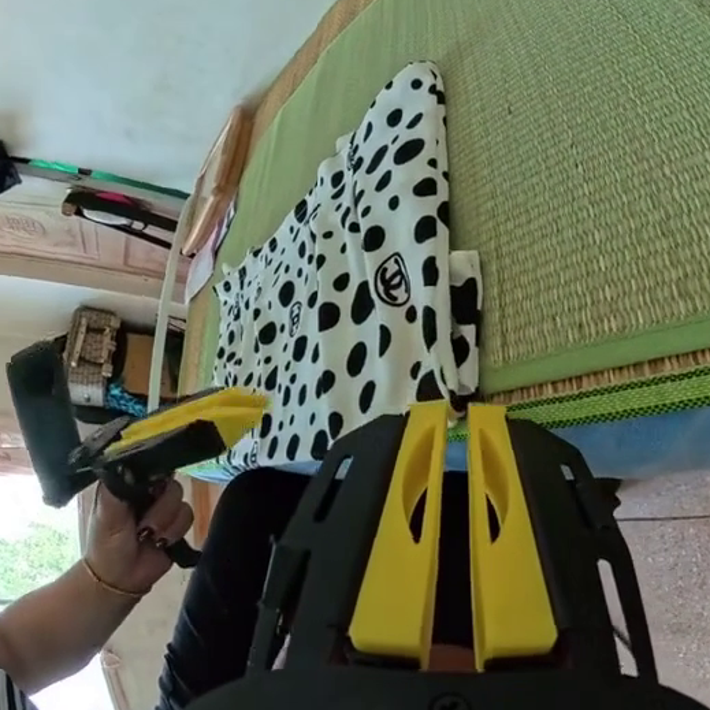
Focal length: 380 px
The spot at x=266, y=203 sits 73 cm from the camera.
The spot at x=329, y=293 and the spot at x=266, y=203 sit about 46 cm from each other.
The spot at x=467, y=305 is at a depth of 22 cm.
